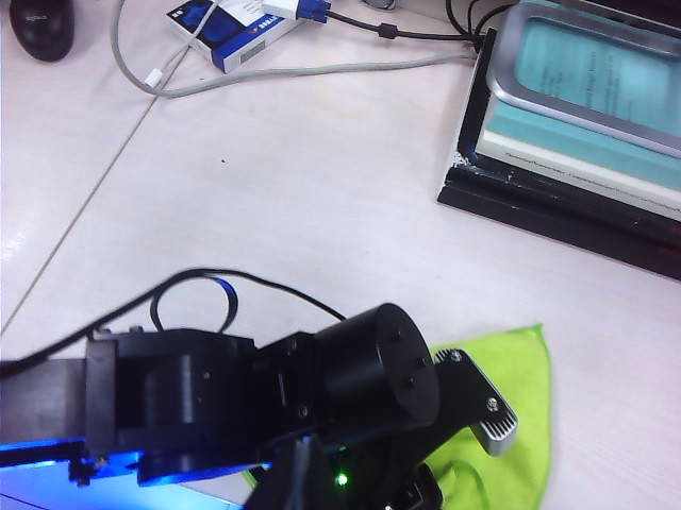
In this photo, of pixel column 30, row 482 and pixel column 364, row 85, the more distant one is pixel column 364, row 85.
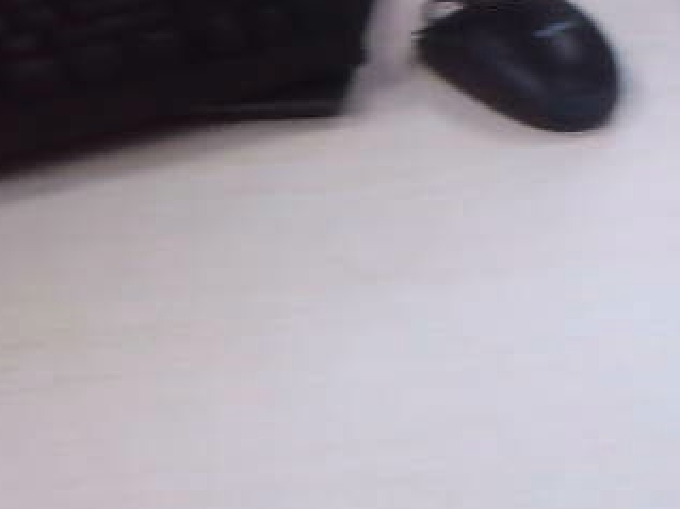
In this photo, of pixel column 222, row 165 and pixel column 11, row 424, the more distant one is pixel column 222, row 165.
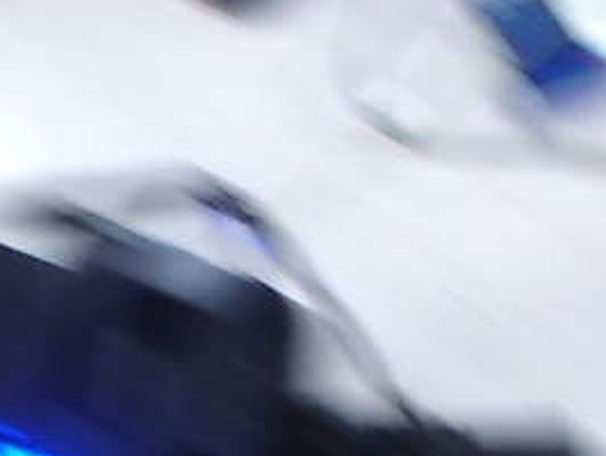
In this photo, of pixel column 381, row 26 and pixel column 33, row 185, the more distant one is pixel column 381, row 26.
